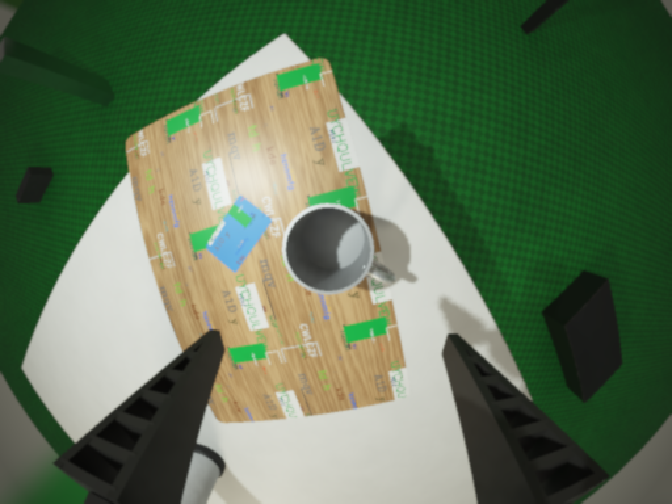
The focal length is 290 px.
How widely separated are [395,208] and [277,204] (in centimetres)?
14.3

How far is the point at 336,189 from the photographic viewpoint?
0.34 meters

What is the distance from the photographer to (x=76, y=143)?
3.808ft

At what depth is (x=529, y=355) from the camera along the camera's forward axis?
1258mm

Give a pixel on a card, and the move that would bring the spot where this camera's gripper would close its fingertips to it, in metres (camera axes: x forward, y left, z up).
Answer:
(238,232), offset (0.260, 0.122, 0.054)

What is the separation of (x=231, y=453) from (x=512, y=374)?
505mm

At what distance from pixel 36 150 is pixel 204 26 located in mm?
1561

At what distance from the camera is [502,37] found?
1.00 metres

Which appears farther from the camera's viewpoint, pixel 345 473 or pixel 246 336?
pixel 345 473

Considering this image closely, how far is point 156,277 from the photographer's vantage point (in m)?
0.36

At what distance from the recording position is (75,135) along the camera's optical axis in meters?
1.15

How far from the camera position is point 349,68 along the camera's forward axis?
108.0 centimetres

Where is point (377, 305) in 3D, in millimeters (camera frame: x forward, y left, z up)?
(357, -52, -67)

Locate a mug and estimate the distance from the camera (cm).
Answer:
(331,250), 34.4 cm

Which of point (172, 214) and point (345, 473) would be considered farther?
point (345, 473)

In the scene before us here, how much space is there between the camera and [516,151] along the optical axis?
1.10 metres

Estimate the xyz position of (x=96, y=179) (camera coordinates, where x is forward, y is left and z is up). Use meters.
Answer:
(1.192, 1.350, 0.411)

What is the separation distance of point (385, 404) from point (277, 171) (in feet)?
1.18

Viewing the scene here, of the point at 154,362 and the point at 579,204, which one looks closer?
the point at 154,362
